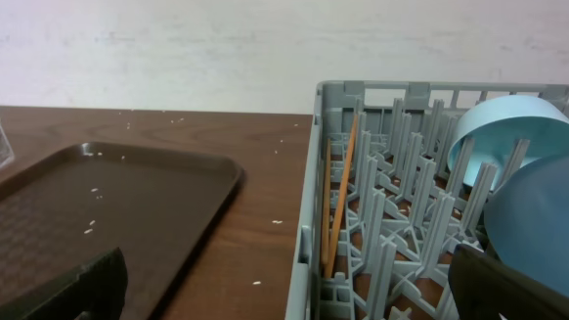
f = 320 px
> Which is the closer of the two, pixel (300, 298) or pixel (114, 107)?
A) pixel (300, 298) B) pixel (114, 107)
A
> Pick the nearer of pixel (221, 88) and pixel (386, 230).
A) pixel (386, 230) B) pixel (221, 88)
A
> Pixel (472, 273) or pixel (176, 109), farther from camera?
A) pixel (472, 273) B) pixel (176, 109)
B
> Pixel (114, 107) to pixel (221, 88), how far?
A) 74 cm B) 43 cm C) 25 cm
C
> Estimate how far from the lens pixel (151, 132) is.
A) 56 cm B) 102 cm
A
